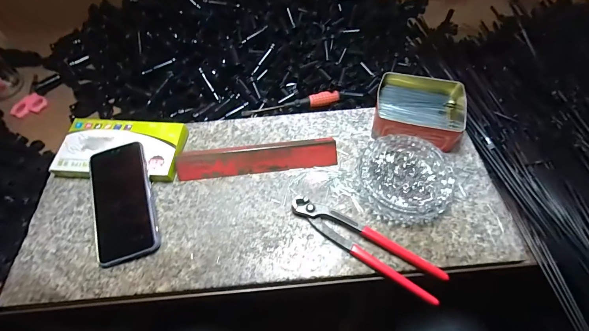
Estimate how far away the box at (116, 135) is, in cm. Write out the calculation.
Edges: (60, 145), (181, 151)
True size ~ 18.3 cm
Size in the image = sqrt((181 - 60)**2 + (151 - 145)**2) = 121 px
Focal length ~ 290 px
Distance = focal length * true size / size in the image = 290 * 18.3 / 121 = 43.9 cm
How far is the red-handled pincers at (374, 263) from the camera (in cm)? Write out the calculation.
Edges: (292, 212), (439, 301)
True size ~ 21.4 cm
Size in the image = sqrt((439 - 292)**2 + (301 - 212)**2) = 172 px
Distance = focal length * true size / size in the image = 290 * 21.4 / 172 = 36.1 cm
